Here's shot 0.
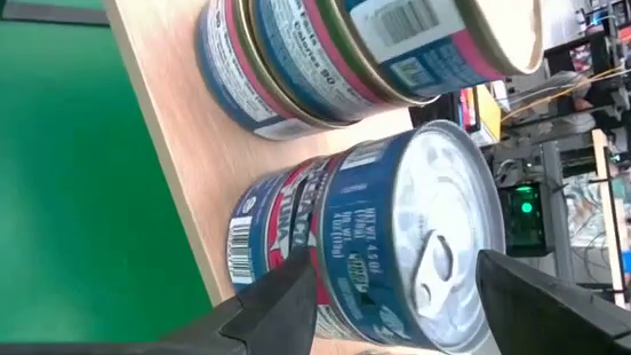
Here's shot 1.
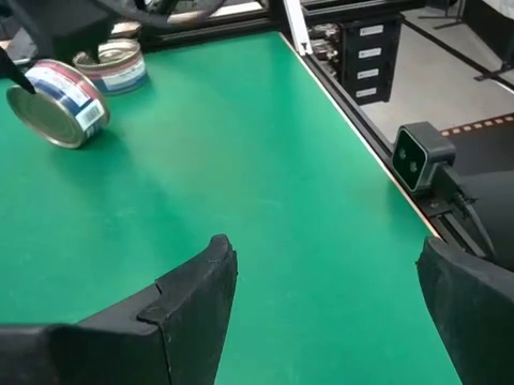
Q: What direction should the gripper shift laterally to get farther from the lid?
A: Right.
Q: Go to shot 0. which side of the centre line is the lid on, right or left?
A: Right.
